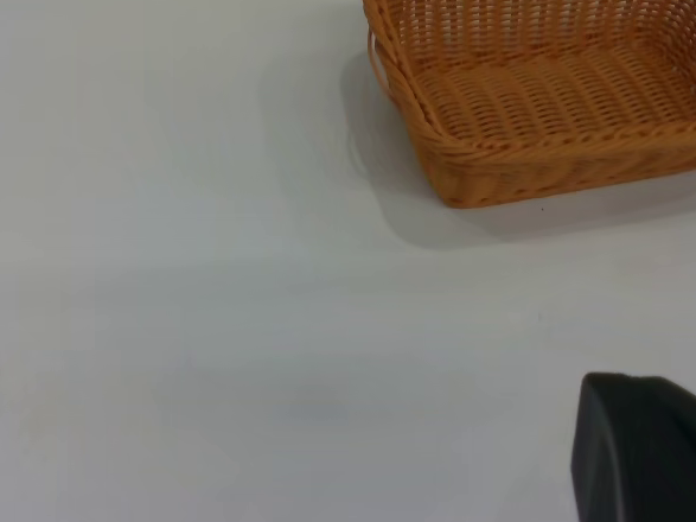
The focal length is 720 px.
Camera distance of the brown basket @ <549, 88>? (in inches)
21.6 in from the camera.

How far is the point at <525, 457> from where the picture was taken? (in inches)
About 15.1 in from the camera.

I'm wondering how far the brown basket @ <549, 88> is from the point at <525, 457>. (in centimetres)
It's about 29.2 cm.

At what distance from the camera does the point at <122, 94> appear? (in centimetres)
I'd say 50.9 cm.

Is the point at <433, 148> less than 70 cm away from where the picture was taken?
yes

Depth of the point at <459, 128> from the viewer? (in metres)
Close to 0.529 m.

